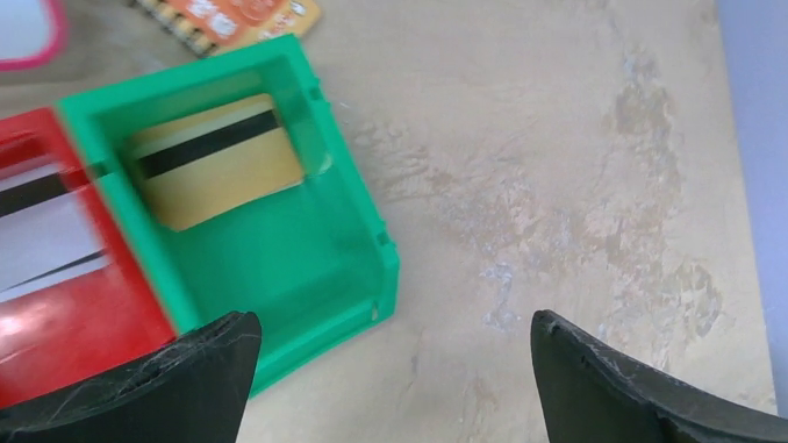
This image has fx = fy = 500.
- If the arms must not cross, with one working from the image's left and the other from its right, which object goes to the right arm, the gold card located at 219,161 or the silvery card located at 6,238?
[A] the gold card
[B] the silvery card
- A
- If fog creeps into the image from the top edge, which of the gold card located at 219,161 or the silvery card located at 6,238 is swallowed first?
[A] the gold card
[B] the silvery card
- A
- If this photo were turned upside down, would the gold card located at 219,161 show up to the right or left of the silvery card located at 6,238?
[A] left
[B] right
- A
